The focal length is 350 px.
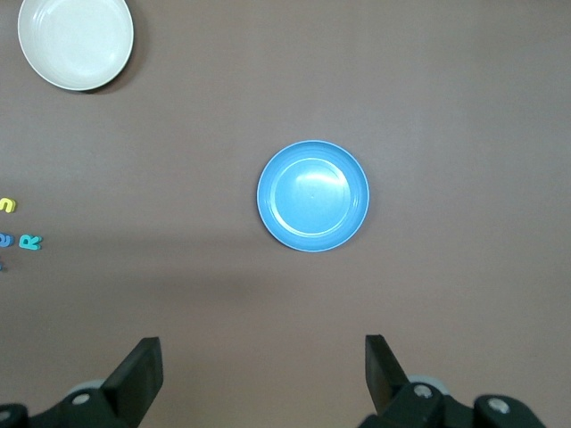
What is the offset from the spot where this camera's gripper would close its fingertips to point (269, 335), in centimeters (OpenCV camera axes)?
(-2.2, 16.7, 48.4)

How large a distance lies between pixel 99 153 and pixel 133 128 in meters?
0.078

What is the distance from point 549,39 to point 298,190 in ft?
1.704

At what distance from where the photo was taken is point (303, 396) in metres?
0.655

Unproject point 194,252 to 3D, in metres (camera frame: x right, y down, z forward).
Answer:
(-0.171, 0.069, 0.638)

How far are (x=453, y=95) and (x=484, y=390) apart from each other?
0.558m

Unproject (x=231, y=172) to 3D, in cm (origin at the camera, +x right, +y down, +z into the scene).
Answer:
(-10.2, -7.8, 62.9)

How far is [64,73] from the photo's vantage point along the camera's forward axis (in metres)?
0.606

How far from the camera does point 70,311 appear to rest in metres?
0.646

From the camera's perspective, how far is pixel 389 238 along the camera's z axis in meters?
0.637

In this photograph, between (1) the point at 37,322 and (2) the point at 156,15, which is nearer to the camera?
(2) the point at 156,15

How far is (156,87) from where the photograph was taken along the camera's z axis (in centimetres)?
61.7

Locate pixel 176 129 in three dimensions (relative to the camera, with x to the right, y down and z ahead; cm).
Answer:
(-20.1, -15.5, 62.2)

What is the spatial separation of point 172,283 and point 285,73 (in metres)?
0.437

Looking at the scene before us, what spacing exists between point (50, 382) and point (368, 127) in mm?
767

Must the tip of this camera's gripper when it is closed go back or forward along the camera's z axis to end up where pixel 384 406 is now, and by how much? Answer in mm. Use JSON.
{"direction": "back", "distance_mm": 46}

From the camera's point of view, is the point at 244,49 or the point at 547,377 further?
the point at 547,377

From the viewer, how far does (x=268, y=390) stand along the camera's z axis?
655 millimetres

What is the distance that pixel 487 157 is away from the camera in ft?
2.050

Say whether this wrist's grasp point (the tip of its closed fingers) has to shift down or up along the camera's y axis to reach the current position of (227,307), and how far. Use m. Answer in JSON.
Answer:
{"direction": "down", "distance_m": 0.112}

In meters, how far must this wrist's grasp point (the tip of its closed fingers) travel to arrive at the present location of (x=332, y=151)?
0.489

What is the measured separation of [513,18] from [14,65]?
89.3cm

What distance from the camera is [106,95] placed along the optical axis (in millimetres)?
617

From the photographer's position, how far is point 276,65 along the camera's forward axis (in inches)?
24.22

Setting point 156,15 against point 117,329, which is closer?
point 156,15
